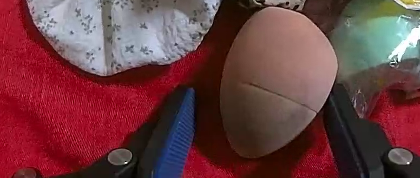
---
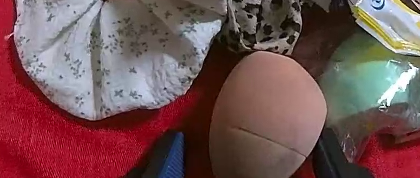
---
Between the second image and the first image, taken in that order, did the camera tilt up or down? Down.
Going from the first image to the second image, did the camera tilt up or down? Up.
